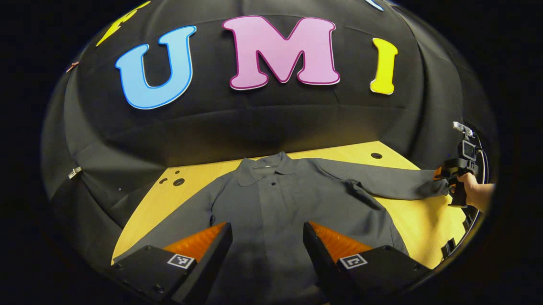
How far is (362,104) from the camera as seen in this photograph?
47.4cm

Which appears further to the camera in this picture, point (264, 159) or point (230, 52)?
point (264, 159)

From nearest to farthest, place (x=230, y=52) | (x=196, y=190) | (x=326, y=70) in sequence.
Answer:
(x=230, y=52)
(x=326, y=70)
(x=196, y=190)

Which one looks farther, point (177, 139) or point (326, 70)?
point (177, 139)

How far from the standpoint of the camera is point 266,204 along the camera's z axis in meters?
0.385

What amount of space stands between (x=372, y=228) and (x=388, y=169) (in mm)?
291

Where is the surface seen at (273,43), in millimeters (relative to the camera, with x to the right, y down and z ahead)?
(9, -353, 332)

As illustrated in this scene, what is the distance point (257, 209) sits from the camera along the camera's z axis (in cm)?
37.2

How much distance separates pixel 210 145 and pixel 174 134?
152mm

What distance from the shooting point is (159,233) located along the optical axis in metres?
0.273

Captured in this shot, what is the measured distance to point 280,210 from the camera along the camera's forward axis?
1.177 feet

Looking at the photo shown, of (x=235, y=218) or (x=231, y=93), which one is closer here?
(x=235, y=218)

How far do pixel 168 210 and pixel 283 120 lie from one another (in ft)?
1.695

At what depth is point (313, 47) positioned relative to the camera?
34.4 centimetres

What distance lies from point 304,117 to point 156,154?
2.103ft

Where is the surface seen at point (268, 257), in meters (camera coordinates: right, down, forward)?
(-0.004, 0.224, 0.225)

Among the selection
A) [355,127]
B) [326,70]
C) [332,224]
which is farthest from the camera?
[355,127]

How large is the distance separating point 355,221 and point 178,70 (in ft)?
2.169

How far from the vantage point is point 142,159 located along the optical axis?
542mm

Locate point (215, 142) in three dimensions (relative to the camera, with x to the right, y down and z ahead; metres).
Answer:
(-0.210, -0.043, 0.549)

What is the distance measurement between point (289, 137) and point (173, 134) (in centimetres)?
44.4

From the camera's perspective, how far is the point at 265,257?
0.225 m

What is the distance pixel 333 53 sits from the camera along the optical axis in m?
0.358
